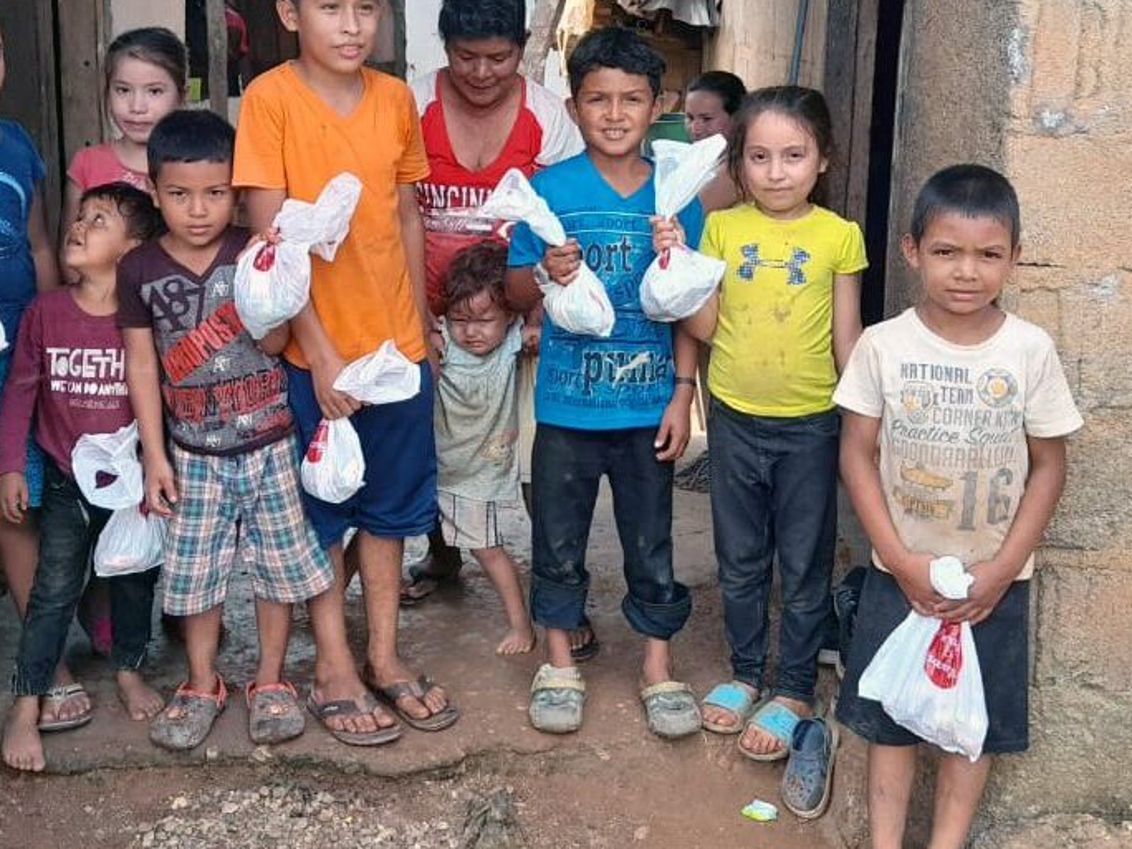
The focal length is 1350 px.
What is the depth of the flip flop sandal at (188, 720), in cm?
317.0
